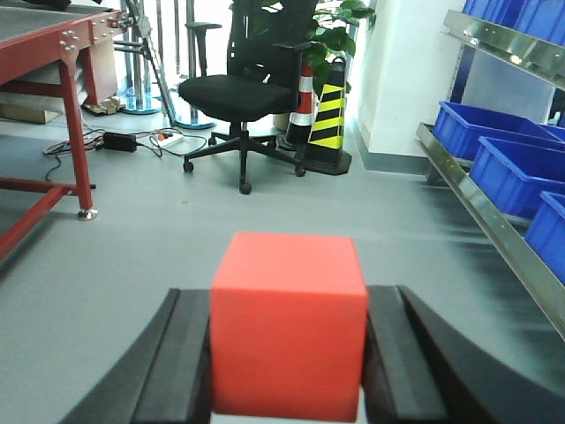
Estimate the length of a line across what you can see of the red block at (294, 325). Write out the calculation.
Actual size ≈ 3.1 cm
Edges: (211, 321), (364, 330)
Apparent size = √((364 − 211)² + (330 − 321)²) = 153 px
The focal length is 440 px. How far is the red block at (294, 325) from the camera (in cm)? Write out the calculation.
Distance = focal length × actual size ÷ apparent size = 440 × 3.1 ÷ 153 = 8.9 cm
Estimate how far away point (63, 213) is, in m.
1.92
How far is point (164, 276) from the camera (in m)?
1.60
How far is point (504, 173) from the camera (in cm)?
152.7
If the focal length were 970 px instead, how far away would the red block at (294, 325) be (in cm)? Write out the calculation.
Distance = focal length × actual size ÷ apparent size = 970 × 3.1 ÷ 153 = 19.7 cm
